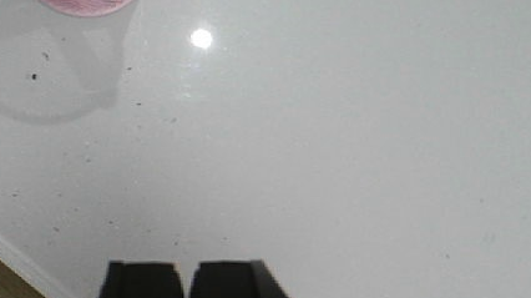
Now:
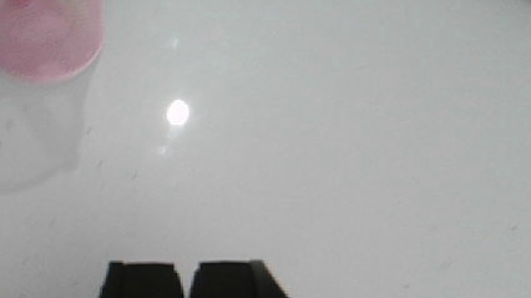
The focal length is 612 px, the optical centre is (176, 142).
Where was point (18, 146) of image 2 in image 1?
[54, 80]
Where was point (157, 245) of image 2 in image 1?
[186, 191]
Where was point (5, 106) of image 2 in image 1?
[43, 37]
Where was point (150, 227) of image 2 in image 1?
[180, 173]
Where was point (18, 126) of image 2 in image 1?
[55, 59]
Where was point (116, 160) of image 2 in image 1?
[151, 102]
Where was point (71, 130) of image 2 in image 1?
[108, 67]
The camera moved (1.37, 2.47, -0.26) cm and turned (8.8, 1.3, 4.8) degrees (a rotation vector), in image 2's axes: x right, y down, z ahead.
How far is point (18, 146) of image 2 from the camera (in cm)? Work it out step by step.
Match in image 1: (54, 80)
Lens distortion: small
With the camera's turn undone = (54, 80) rotated by (-8.8, -1.3, -4.8) degrees = (39, 185)
Shift in y = 185 - 146 = 39 px
Pixels from centre = 185 - 142 = 43 px
Depth = (focal length * move down - pixels from centre * move ahead) / shift = (612 * 2.47 - 43 * (-0.26)) / 39 = (1511.64 - (-11.18)) / 39 = 1522.82 / 39 = 39.0 cm
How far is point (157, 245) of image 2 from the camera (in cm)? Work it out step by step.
Match in image 1: (186, 191)
Lens distortion: small
With the camera's turn undone = (186, 191) rotated by (-8.8, -1.3, -4.8) degrees = (180, 287)
Shift in y = 287 - 245 = 42 px
Pixels from centre = 287 - 142 = 145 px
Depth = (focal length * move down - pixels from centre * move ahead) / shift = (612 * 2.47 - 145 * (-0.26)) / 42 = (1511.64 - (-37.7)) / 42 = 1549.34 / 42 = 36.9 cm
